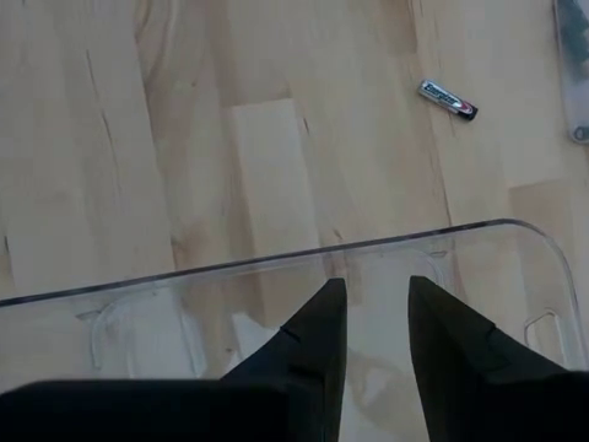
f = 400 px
(1) Find the distance between the point at [540, 111] and the camera. No need to be exact. Don't use digits.
Solution: Two hundred seventy-four millimetres
(2) What's the z-distance of the point at [52, 306] from the camera? No need to be exact. Don't use digits.
Solution: Two hundred fifty-three millimetres
(3) Is the point at [231, 151] nearer than 600 millimetres to the camera or not? Write 1 for yes and 0 for no.
Solution: 1
(4) Is the point at [444, 157] more distant from the camera than 500 millimetres? Write 1 for yes and 0 for no.
Solution: 0
(5) Find the depth of the point at [389, 150]. No need to be exact. Don't use digits.
Solution: Two hundred sixty-seven millimetres
(6) Compute the depth of the point at [54, 337] in camera coordinates. No need to be exact. Don't use digits.
Solution: Two hundred fifty-two millimetres
(7) What distance separates the point at [389, 150] from the point at [231, 151]? No need to be exact. Don't use digits.
Solution: One hundred five millimetres
(8) How far is the point at [361, 233] from where the picture was taken? No need to be exact. Don't use digits.
Solution: Two hundred sixty-three millimetres
